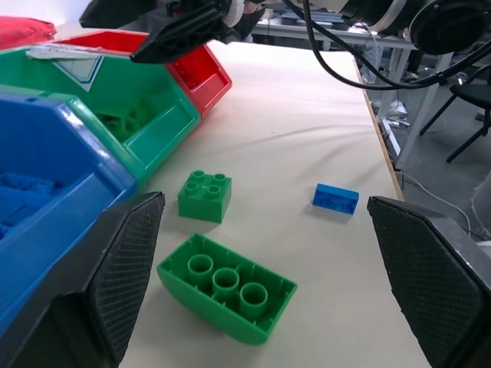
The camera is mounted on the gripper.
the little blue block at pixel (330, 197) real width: 0.017 m
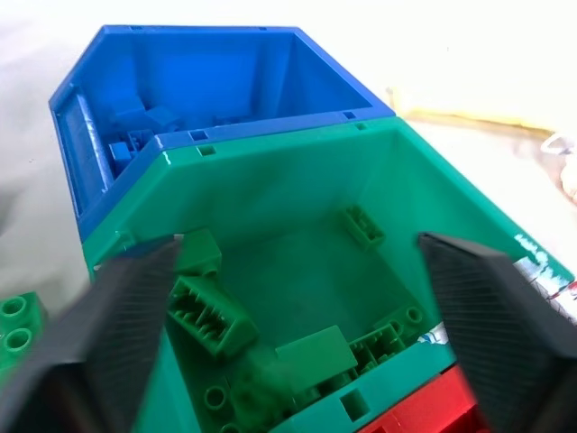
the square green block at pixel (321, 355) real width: 0.020 m
